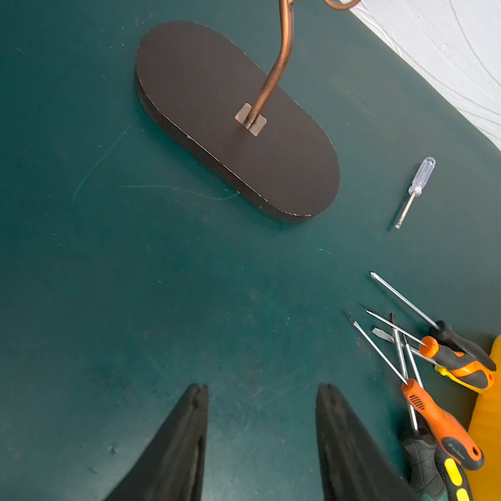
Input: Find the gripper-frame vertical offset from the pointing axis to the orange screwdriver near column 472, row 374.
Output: 15.0 cm down
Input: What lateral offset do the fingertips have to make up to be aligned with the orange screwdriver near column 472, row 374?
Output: 21.1 cm right
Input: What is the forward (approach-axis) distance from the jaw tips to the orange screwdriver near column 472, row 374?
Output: Roughly 13.4 cm
